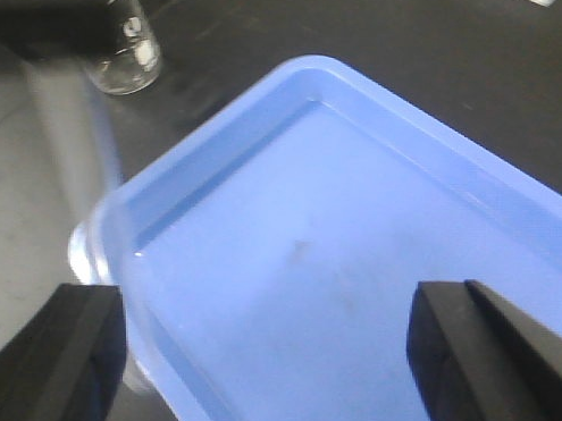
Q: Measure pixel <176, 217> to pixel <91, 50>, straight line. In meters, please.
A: Just about 0.265 m.
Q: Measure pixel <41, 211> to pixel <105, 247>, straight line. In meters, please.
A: Just about 0.110 m.
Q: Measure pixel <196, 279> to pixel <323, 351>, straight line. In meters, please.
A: Just about 0.101 m.
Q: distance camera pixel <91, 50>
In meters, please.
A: About 0.170 m.
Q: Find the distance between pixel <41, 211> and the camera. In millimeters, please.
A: The camera is 458 mm from pixel <41, 211>.
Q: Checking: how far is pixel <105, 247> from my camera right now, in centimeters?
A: I'd estimate 38.2 cm.
